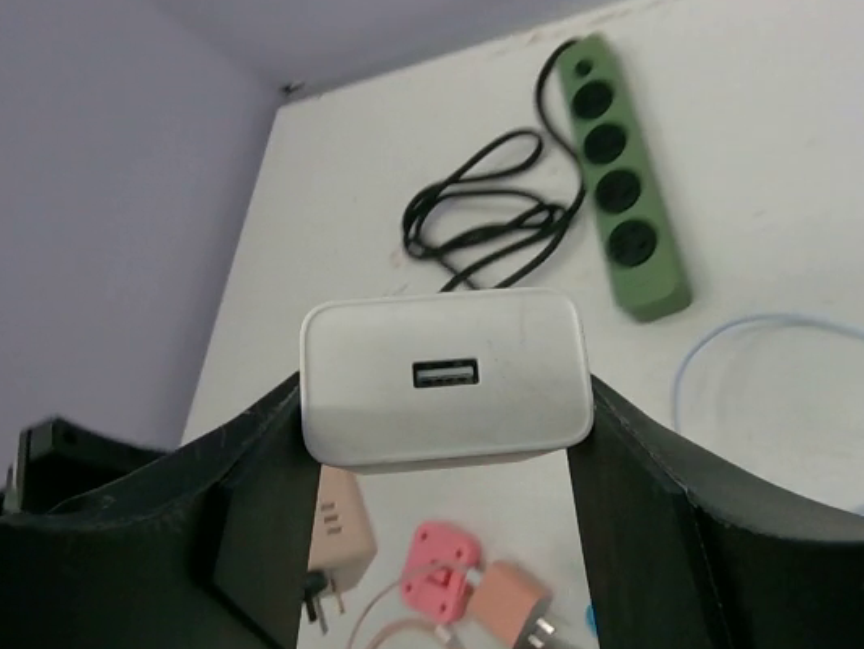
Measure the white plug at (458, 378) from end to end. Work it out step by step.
Real span: about 5.3 cm
Edges: (301, 391), (587, 369)
Span in the image = sqrt((587 - 301)^2 + (391 - 369)^2) = 287 px
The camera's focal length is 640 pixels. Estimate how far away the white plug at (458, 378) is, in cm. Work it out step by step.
Depth = focal length * real span / span in the image = 640 * 5.3 / 287 = 11.8 cm
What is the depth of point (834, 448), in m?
0.358
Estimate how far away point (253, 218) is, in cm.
82.6
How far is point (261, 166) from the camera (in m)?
0.860
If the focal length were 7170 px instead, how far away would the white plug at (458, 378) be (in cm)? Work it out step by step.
Depth = focal length * real span / span in the image = 7170 * 5.3 / 287 = 132.4 cm
